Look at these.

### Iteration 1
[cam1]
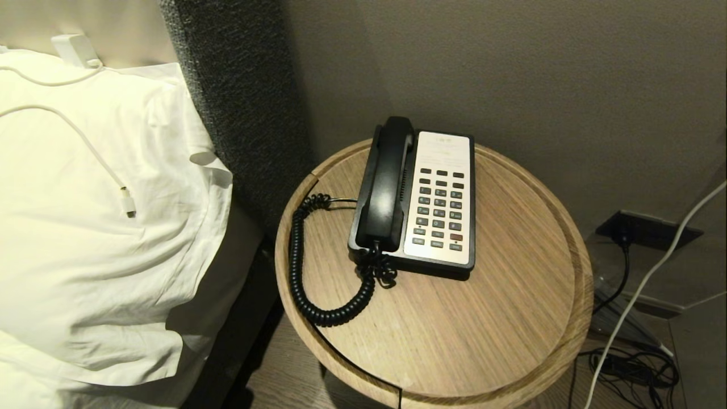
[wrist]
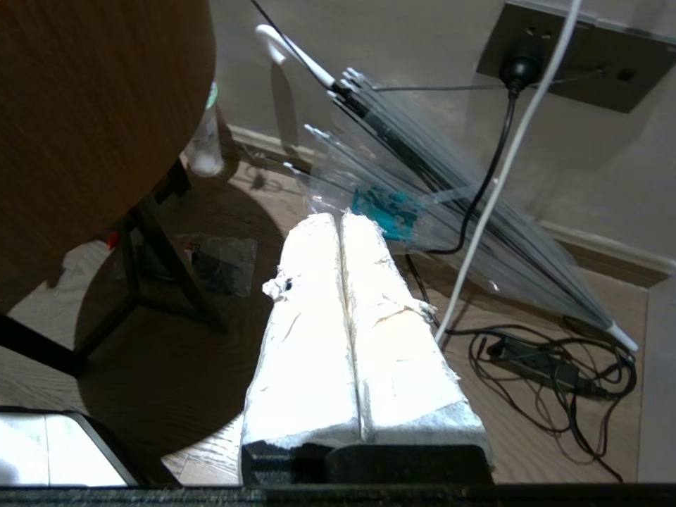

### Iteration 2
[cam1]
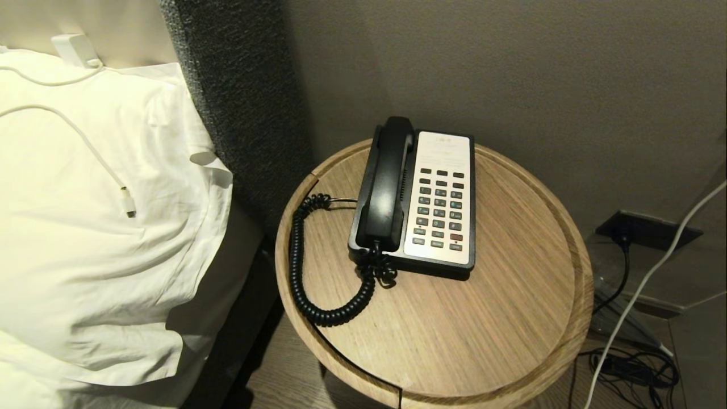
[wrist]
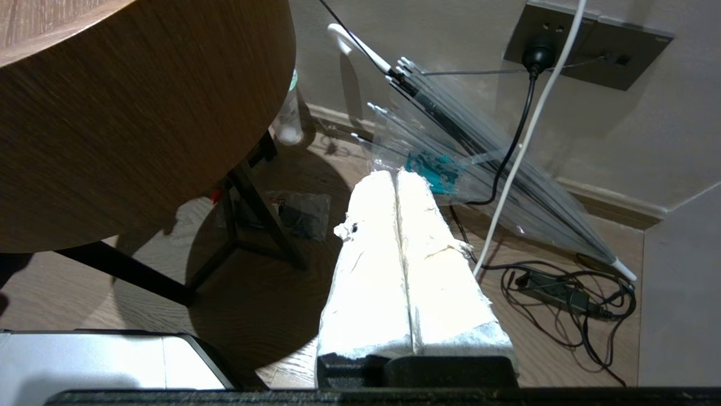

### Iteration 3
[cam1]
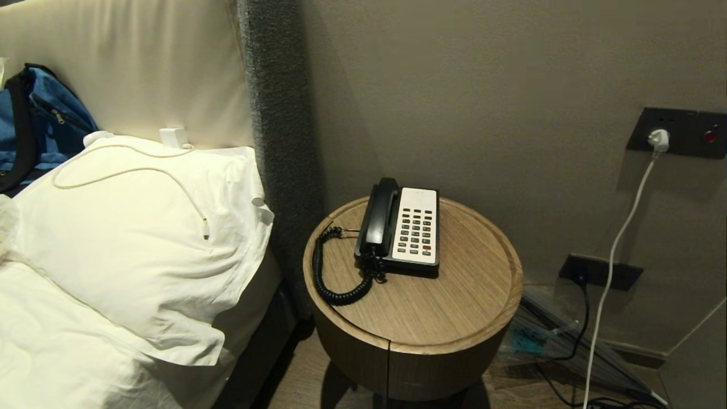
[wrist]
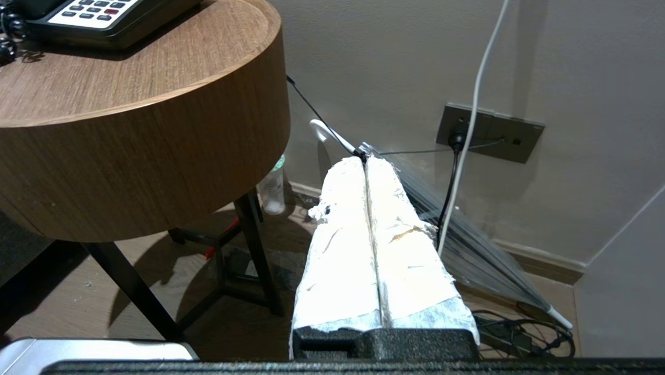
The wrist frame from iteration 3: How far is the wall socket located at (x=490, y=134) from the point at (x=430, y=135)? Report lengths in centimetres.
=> approximately 11.2 centimetres
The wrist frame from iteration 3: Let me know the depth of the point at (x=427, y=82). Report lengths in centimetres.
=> approximately 60.7 centimetres
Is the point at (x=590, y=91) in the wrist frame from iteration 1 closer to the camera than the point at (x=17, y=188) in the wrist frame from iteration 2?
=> no
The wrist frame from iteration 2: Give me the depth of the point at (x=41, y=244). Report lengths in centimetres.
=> approximately 26.6 centimetres
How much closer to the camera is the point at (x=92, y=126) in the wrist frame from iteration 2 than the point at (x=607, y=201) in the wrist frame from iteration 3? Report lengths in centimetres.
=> 43.5 centimetres
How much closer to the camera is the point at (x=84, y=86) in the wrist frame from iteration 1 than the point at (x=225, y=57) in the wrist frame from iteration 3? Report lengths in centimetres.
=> 13.2 centimetres
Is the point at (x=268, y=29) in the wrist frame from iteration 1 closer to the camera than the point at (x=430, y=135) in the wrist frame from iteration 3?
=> yes
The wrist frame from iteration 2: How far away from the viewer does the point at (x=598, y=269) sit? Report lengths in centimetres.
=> approximately 70.5 centimetres
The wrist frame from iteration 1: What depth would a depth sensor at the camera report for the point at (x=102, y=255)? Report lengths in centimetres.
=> approximately 74.7 centimetres
